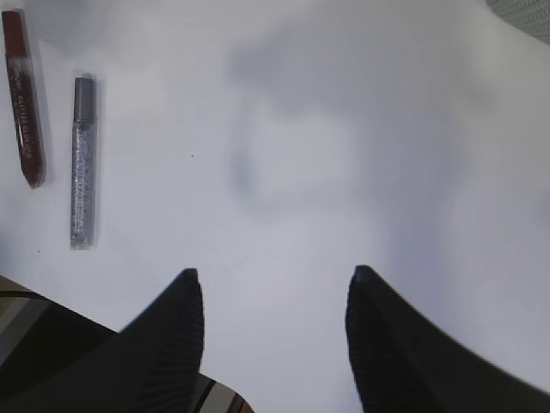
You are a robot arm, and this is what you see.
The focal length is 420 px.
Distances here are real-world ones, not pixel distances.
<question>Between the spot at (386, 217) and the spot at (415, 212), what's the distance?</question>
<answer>about 2.2 cm</answer>
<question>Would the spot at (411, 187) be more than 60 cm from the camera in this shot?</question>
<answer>no</answer>
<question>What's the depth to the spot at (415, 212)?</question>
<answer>about 31.8 cm</answer>
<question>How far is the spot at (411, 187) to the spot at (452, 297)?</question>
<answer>about 9.1 cm</answer>
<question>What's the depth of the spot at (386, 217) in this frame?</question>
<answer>about 32.0 cm</answer>
